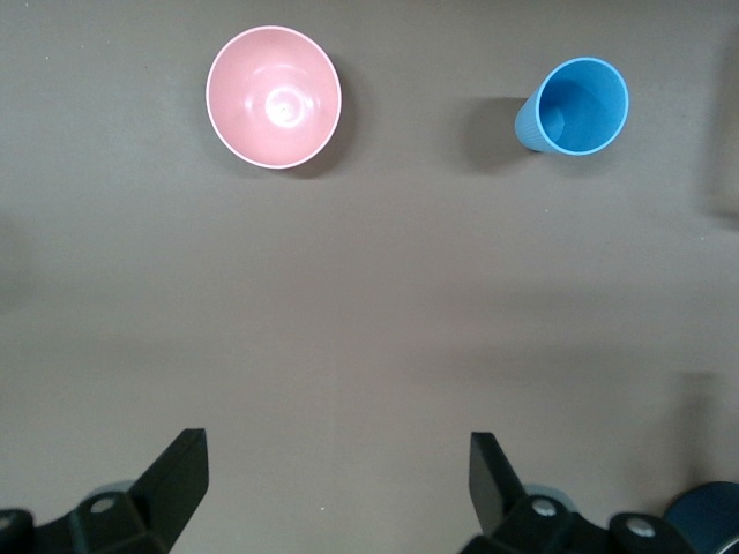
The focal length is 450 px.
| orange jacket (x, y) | Can't see any orange jacket |
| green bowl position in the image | Green bowl not visible |
